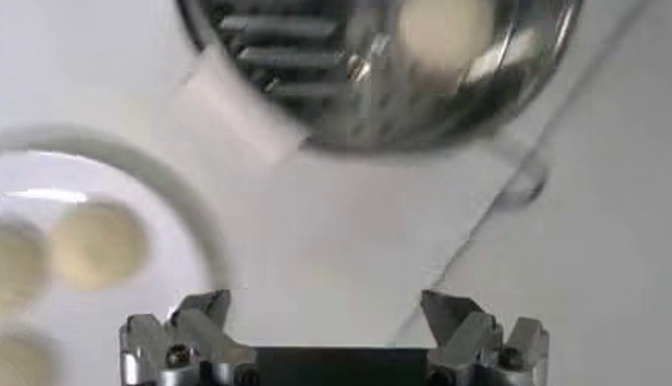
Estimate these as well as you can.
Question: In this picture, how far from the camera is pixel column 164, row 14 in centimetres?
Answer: ~47.4 cm.

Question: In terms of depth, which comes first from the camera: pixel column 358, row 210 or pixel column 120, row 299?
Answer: Pixel column 120, row 299.

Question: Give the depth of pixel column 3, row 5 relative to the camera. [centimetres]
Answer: ~43.3 cm.

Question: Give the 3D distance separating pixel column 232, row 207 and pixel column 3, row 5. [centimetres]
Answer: ~28.1 cm.

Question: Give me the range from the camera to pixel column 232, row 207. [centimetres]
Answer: ~50.1 cm.

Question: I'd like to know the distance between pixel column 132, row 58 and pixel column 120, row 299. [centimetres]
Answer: ~23.1 cm.

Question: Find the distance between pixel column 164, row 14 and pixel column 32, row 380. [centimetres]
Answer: ~36.7 cm.

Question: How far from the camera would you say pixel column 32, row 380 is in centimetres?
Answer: ~44.9 cm.

